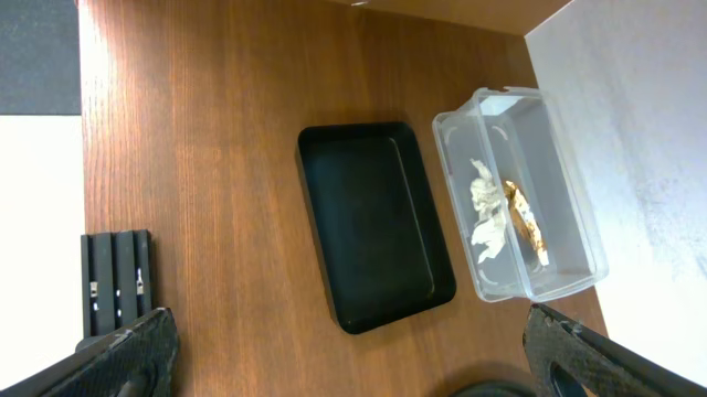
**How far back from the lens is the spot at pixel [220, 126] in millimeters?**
460

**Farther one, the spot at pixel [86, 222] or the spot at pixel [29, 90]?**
spot at pixel [29, 90]

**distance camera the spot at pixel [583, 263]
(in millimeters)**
581

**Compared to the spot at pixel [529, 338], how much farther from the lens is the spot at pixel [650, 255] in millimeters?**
509

